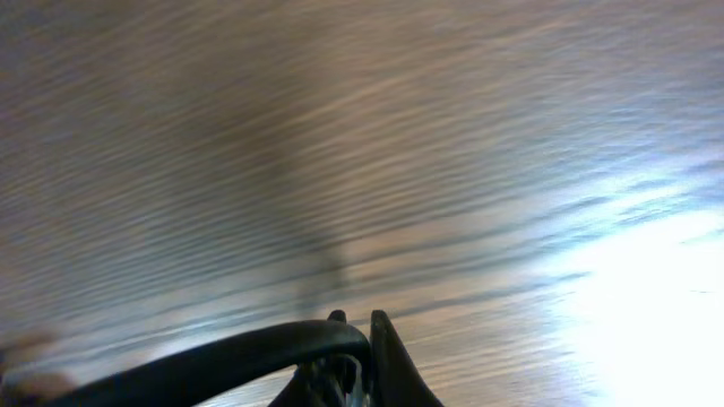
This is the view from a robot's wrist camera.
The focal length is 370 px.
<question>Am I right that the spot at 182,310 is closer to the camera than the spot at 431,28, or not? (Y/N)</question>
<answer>N</answer>
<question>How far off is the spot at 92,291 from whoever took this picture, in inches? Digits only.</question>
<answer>4.9</answer>
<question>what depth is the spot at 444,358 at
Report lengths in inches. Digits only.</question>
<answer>4.6</answer>
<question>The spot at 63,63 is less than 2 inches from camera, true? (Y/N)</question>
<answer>N</answer>
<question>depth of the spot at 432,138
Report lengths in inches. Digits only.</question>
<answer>3.9</answer>
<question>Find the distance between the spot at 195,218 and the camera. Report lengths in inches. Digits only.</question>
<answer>4.4</answer>
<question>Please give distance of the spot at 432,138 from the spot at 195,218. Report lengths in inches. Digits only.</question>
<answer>2.9</answer>
